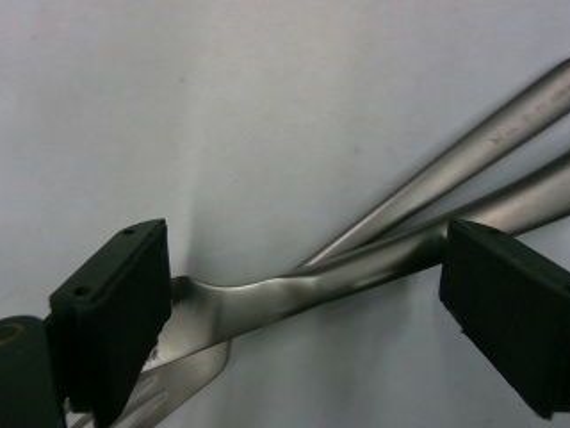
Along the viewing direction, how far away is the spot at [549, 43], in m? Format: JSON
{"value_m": 0.113}
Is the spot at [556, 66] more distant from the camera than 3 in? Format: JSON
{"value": true}
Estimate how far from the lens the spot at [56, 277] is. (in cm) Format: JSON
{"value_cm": 11.7}
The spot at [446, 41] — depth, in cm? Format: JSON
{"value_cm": 11.4}
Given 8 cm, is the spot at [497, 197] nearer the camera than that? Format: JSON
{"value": false}
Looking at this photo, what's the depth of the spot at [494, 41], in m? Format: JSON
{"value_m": 0.113}
